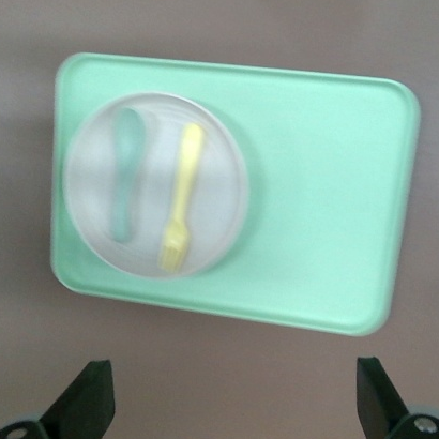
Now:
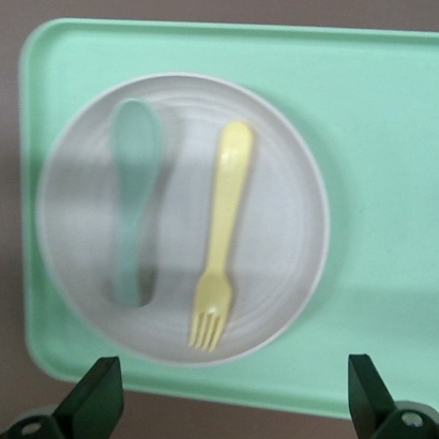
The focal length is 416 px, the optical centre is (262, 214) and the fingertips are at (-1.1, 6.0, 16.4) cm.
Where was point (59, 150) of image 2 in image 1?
[79, 138]
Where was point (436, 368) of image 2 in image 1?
[319, 288]
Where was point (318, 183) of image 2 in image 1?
[242, 166]
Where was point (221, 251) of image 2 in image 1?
[181, 207]
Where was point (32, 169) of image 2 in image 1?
[61, 149]
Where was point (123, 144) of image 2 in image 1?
[120, 135]
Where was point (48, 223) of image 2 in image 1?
[71, 185]
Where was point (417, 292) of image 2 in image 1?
[306, 236]
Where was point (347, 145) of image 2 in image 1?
[263, 141]
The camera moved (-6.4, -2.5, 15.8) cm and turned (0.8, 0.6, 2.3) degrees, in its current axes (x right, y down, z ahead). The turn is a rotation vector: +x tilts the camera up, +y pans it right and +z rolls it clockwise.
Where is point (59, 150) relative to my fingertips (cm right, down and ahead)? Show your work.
Same point in image 1: (79, 138)
Lens distortion: small, but the shift is too small to rely on once the turn is undone
Depth ≈ 27.7 cm
Right of the camera ≈ -13.7 cm
Down from the camera ≈ -4.3 cm
From the fingertips = (right, down, depth) - fingertips = (-13.7, -4.3, 27.7) - (-1.1, 6.0, 16.4) = (-12.6, -10.3, 11.3) cm
Would closing now pinch that exact spot? no
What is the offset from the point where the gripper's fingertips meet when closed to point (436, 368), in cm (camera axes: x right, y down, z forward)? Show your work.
Same point in image 1: (319, 288)
Lens distortion: small
Without the rotation = (319, 288) rotated by (-0.8, -0.6, -2.3) degrees = (318, 292)
Shift in x = 318 - 436 = -118 px
Pixels from centre = 318 - 262 = 56 px
Depth = (focal length · move right - pixels from centre · move ahead) / shift = (416 · (-6.4) - 56 · 15.8) / (-118) = (-2662.4 - 884.8) / (-118) = -3547.2 / (-118) = 30.1 cm
Right of the camera = (x - centre x) · depth / focal length = (436 - 262) · 30.1 / 416 = 12.6 cm
Down from the camera = (y - centre y) · depth / focal length = (368 - 214) · 30.1 / 416 = 11.1 cm
From the fingertips = (right, down, depth) - fingertips = (12.6, 11.1, 30.1) - (-1.1, 6.0, 16.4) = (13.7, 5.1, 13.7) cm
Would closing now pinch that exact spot? no
